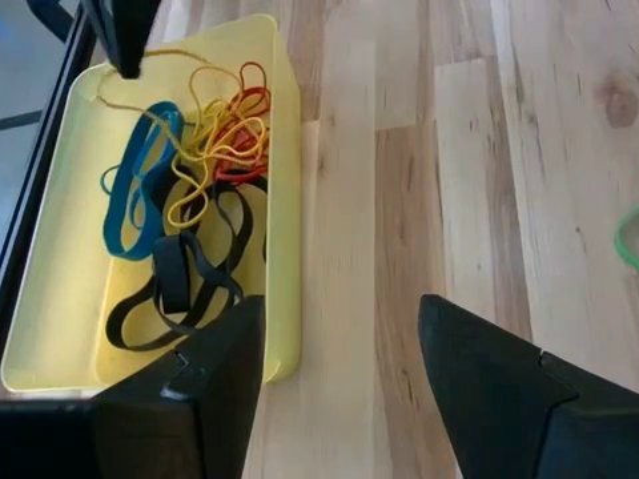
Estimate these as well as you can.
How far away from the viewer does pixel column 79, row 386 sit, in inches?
12.0 in.
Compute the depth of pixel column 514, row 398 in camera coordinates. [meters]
0.067 m.
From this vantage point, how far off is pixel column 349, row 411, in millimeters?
258 mm.
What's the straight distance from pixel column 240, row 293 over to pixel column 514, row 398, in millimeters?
238 mm.
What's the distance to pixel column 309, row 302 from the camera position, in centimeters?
29.0 cm.
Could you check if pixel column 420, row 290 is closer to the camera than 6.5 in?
No.
